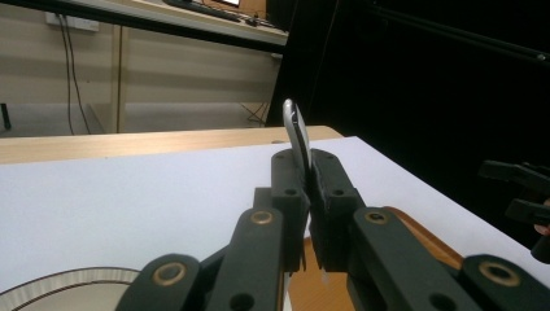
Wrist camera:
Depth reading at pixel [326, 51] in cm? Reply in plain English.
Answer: About 149.0 centimeters from the camera.
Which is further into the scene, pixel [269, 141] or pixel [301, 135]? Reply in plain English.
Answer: Pixel [269, 141] is farther.
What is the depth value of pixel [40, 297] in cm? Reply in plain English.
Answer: 16.6 centimeters, roughly.
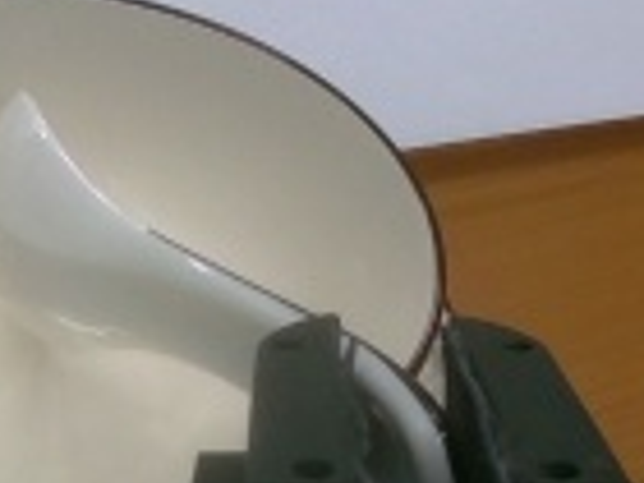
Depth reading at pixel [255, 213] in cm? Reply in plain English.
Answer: About 19.0 centimeters from the camera.
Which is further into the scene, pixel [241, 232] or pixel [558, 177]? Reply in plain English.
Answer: Pixel [558, 177] is farther.
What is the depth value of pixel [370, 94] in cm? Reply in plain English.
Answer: 33.4 centimeters, roughly.
